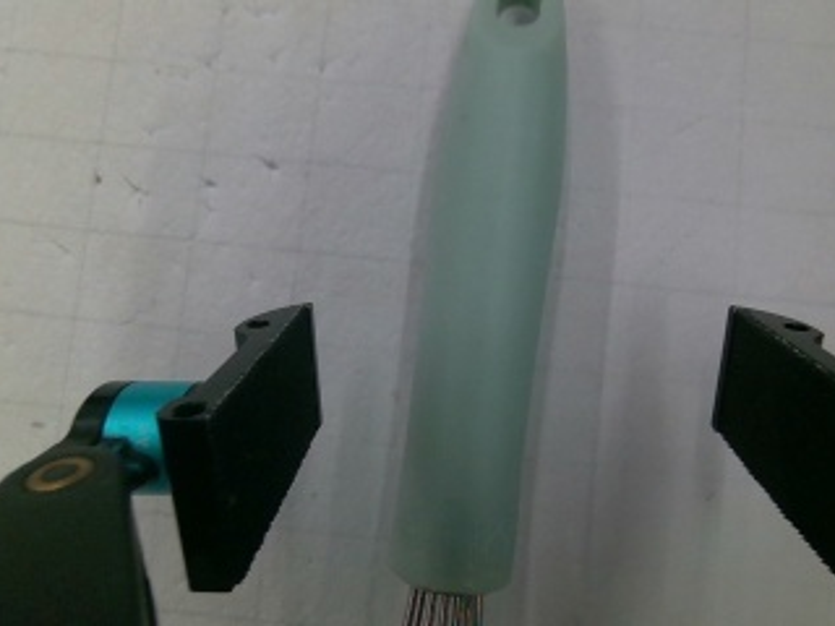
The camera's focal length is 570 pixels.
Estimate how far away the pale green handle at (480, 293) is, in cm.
10.4
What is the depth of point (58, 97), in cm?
12.7
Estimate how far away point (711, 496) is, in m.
0.121
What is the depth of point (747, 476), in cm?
12.1
